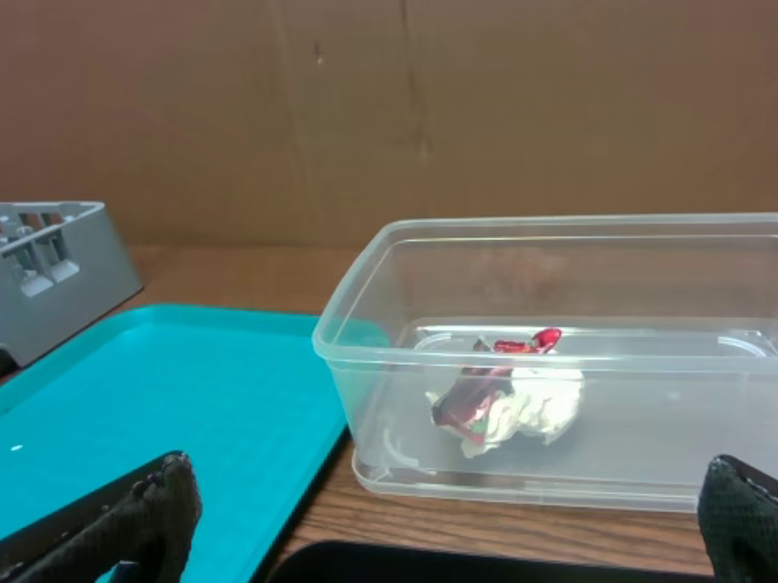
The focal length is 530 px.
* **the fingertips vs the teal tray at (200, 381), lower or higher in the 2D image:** Lower
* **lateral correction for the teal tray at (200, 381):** Left
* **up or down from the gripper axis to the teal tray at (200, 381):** Down
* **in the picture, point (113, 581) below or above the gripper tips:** Below
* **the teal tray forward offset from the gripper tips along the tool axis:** 0.291 m
